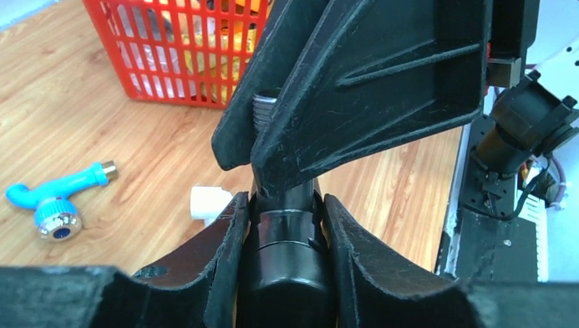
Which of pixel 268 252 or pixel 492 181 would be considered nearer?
pixel 268 252

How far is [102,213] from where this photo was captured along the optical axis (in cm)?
39.9

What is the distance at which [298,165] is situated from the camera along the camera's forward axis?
0.337 ft

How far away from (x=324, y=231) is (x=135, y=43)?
39.0 cm

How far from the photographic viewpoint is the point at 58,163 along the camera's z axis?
1.403ft

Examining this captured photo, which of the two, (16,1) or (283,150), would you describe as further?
(16,1)

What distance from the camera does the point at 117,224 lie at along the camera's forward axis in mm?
394

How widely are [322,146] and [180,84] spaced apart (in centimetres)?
40.8

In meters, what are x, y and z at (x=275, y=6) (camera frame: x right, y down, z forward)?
(-0.005, -0.053, 0.121)

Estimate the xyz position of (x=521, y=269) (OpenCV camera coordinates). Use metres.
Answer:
(0.278, 0.127, 0.429)

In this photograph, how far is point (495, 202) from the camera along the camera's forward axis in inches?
18.81

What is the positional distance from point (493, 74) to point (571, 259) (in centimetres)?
46.4

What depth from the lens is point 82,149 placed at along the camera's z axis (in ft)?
1.458

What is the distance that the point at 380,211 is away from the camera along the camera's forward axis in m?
0.456

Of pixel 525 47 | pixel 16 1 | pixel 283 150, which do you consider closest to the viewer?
pixel 283 150

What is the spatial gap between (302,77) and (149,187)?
375 mm

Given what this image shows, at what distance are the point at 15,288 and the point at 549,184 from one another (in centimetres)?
62.9

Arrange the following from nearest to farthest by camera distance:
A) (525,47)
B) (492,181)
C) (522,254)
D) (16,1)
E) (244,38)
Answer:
(525,47) → (244,38) → (522,254) → (492,181) → (16,1)

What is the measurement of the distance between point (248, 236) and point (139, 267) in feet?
0.992

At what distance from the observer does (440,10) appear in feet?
0.364

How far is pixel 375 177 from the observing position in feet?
1.602

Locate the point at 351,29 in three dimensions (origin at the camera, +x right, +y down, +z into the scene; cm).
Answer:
(1.6, -3.5, 9.4)

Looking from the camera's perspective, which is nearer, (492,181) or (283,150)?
(283,150)
